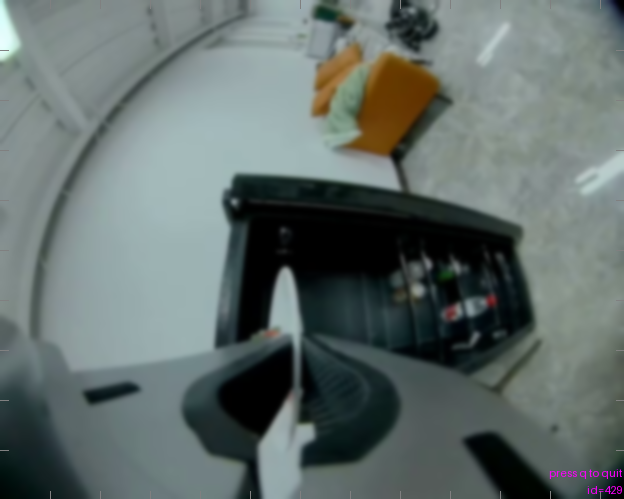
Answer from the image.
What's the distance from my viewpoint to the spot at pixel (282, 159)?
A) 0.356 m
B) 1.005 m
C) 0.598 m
B) 1.005 m
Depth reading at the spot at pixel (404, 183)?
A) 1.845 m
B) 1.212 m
B) 1.212 m
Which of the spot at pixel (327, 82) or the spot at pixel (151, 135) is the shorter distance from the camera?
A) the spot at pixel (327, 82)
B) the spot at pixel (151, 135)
B) the spot at pixel (151, 135)
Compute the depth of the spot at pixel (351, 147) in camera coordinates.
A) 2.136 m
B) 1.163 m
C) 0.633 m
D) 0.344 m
B) 1.163 m
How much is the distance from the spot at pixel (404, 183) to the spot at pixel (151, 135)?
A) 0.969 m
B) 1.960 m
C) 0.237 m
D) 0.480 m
B) 1.960 m
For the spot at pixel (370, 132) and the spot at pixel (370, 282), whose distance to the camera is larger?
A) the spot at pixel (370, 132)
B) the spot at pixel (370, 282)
A) the spot at pixel (370, 132)
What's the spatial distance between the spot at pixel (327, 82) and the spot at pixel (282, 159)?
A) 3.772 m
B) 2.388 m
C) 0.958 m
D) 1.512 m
C) 0.958 m
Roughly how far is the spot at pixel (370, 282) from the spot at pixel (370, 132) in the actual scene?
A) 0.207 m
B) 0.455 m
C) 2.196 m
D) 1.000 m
D) 1.000 m
